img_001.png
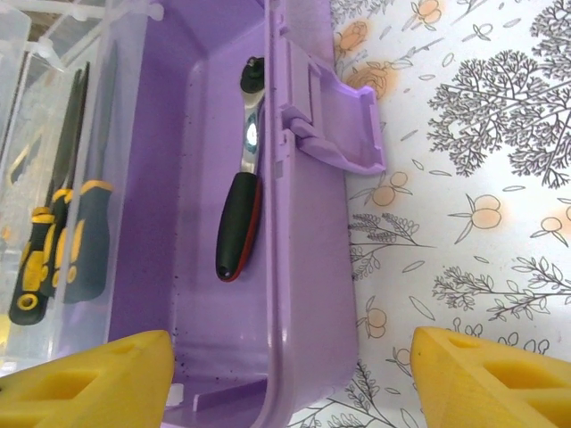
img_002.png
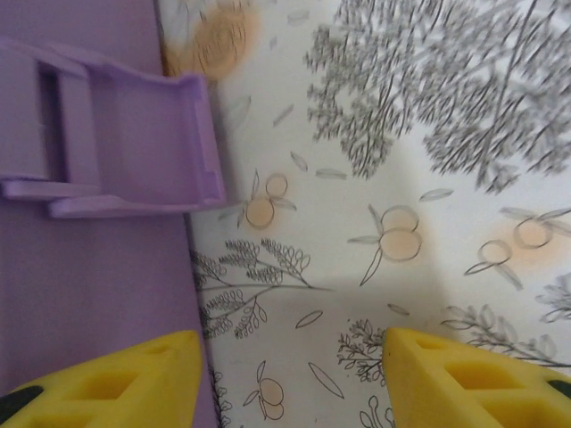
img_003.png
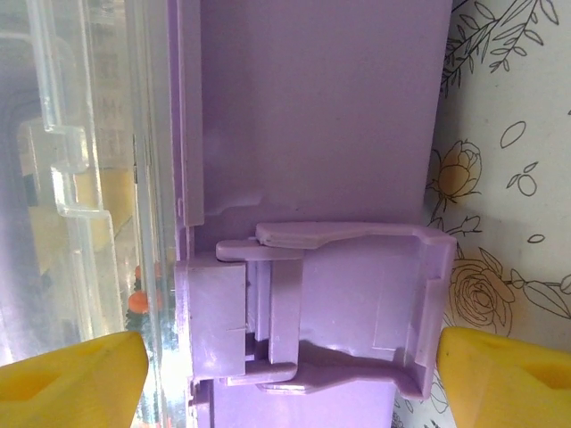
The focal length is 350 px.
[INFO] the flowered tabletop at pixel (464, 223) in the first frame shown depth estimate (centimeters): 15
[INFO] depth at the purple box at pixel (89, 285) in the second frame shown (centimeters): 10
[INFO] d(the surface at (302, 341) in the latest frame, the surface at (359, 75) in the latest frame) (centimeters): 7
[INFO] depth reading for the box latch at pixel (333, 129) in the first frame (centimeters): 17
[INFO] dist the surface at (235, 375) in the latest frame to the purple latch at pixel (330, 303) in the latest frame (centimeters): 3
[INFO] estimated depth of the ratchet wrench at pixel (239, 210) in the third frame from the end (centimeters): 21
